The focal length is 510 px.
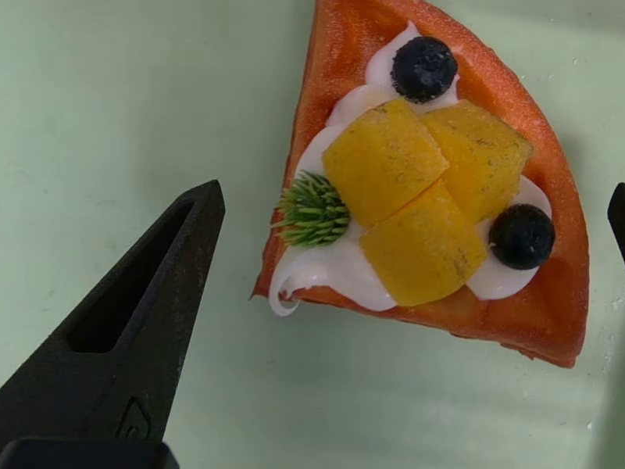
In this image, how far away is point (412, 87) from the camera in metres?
0.096

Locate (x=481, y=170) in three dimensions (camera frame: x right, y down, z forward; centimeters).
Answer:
(3.1, -1.2, 8.8)

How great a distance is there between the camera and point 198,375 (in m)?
0.169

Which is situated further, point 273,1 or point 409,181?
point 273,1

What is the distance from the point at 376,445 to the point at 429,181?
107 millimetres

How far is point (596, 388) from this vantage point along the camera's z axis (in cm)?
14.9

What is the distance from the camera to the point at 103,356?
0.075 m

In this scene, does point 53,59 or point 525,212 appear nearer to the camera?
point 525,212

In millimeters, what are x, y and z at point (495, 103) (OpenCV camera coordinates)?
(39, -28, 104)

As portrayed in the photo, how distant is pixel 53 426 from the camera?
66 millimetres

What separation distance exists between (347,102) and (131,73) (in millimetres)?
81

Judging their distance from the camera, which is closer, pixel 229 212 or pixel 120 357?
pixel 120 357

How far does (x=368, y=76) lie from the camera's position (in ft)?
0.344

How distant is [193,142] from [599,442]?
0.514 ft

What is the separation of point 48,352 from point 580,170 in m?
0.135

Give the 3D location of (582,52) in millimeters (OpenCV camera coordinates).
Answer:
(75, -51, 132)

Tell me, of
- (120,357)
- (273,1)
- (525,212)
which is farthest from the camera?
(273,1)

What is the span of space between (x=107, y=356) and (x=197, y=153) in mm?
90

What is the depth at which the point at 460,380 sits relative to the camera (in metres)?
0.155

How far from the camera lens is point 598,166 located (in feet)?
0.449

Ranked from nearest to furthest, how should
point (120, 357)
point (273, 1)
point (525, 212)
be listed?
point (120, 357)
point (525, 212)
point (273, 1)

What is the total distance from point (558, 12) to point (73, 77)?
0.141 m

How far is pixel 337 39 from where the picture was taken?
0.108 meters
